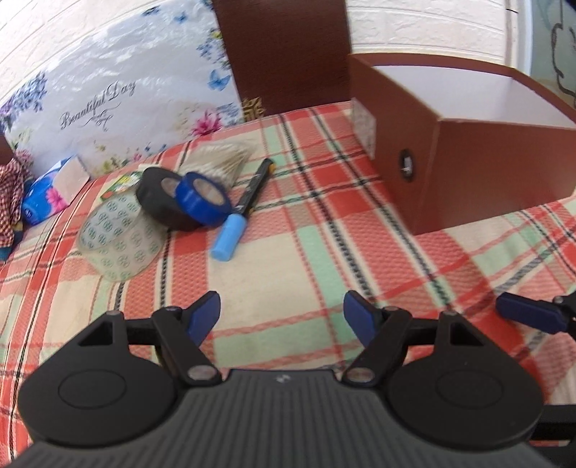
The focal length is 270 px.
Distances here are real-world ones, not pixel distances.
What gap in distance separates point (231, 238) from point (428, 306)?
163mm

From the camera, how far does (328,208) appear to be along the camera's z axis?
0.792 ft

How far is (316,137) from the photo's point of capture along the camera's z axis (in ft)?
1.083

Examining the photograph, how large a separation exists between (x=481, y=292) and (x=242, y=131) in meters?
0.364

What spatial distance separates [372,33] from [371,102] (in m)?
0.284

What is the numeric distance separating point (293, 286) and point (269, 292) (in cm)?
1.8

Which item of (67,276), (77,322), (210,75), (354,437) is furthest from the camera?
(210,75)

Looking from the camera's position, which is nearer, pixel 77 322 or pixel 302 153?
pixel 77 322

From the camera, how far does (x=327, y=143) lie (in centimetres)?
31.6

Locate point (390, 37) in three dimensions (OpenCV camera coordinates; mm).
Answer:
(204, -365, 372)

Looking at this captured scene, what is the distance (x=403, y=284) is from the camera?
174mm

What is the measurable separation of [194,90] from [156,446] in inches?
17.58

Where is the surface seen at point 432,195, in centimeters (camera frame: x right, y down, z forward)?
(10.8, -2.7, 17.0)

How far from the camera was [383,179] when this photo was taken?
0.811 ft

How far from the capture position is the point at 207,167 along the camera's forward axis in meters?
0.280

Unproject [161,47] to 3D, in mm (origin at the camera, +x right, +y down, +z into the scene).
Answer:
(-184, -286, 310)

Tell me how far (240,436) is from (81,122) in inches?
20.35

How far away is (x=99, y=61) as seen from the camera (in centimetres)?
29.1

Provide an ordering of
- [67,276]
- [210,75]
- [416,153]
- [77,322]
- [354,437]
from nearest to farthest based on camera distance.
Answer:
1. [354,437]
2. [416,153]
3. [77,322]
4. [67,276]
5. [210,75]

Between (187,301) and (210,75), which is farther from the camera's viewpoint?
(210,75)

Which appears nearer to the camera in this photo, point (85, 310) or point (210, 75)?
point (85, 310)

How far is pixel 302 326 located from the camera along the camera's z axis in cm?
16.7

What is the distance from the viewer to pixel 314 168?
289 mm
